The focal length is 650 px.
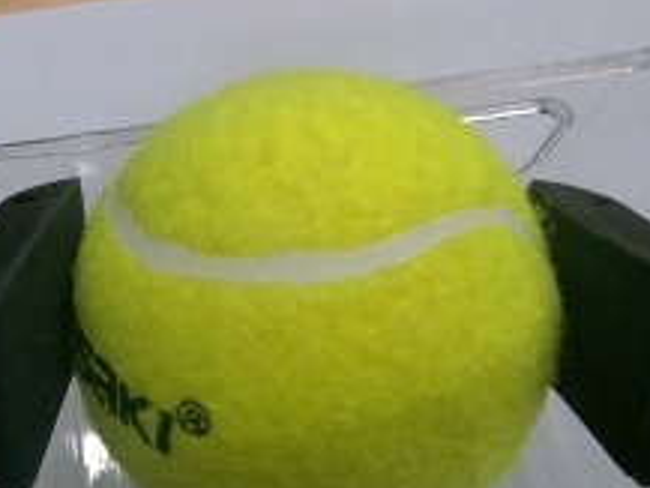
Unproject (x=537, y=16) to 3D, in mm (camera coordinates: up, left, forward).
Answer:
(78, -73, 237)

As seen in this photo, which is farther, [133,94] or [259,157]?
[133,94]

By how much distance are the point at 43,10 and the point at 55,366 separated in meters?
0.184

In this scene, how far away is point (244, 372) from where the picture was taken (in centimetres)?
7.5

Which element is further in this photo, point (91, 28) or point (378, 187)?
point (91, 28)

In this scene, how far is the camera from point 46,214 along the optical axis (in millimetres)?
92

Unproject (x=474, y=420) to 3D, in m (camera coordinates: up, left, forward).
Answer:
(-0.022, -0.018, 0.081)

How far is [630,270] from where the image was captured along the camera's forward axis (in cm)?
8.8

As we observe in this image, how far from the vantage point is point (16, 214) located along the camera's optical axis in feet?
0.299

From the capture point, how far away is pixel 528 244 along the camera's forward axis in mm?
91

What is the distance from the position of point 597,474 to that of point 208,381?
0.128 metres

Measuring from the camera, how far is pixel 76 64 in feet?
0.713

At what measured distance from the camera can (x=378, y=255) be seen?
0.256ft

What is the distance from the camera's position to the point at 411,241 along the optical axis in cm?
8.0

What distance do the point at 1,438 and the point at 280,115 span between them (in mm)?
54

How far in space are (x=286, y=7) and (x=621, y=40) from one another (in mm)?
114
